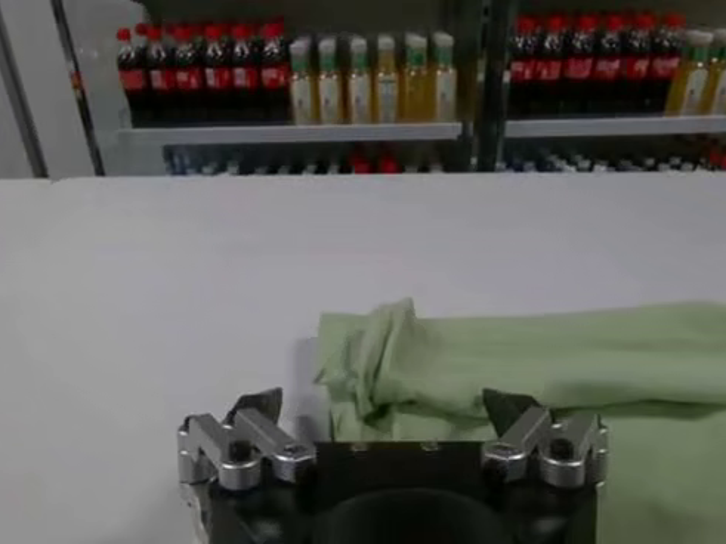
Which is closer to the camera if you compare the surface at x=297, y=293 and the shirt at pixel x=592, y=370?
Looks like the shirt at pixel x=592, y=370.

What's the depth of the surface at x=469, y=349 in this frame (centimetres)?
About 28.5 cm.

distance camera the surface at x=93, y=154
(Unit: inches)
I'd estimate 47.4 in.

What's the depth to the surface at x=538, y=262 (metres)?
Estimated at 0.395 m.

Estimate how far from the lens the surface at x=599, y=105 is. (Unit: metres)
1.262 m.

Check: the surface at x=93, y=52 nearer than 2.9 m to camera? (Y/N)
Y.

